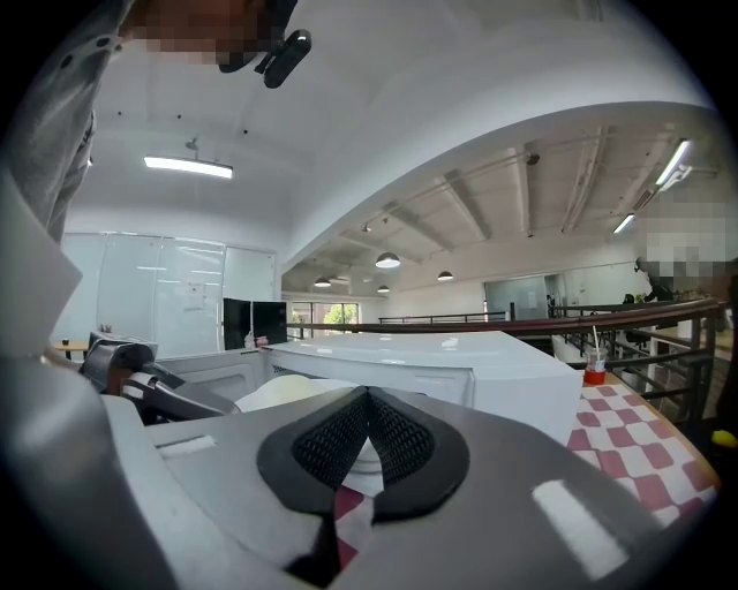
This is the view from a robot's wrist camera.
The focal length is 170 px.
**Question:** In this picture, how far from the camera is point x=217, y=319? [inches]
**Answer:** It's about 91.8 in away.

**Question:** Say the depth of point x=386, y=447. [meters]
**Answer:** Maybe 0.082 m.

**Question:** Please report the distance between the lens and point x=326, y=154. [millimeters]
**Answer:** Approximately 2188 mm.

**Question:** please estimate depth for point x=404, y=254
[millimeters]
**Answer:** 5229 mm from the camera.

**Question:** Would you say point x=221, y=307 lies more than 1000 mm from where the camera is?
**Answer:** Yes.

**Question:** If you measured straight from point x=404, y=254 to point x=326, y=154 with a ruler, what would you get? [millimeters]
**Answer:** Approximately 3589 mm.

